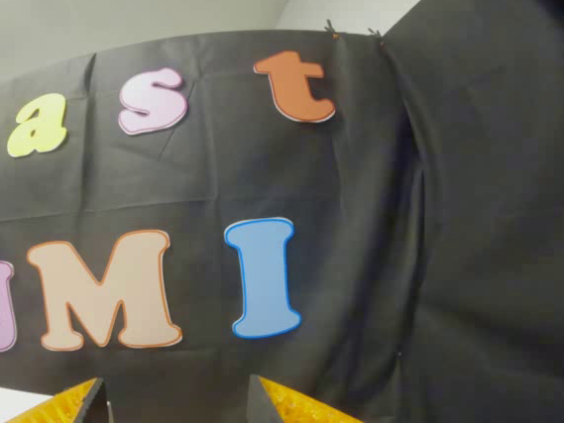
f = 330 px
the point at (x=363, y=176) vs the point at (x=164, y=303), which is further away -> The point at (x=363, y=176).
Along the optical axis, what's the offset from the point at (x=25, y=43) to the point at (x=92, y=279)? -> -61.3 centimetres.
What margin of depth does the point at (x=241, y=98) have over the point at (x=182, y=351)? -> 15.2 centimetres.
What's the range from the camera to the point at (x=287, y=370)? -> 69.1 centimetres.
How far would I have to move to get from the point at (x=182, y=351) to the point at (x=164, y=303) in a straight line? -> 13.9 centimetres.
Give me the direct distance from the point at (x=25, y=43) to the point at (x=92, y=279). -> 188.8 centimetres.
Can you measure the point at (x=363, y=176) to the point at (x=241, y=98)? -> 38.3 centimetres.
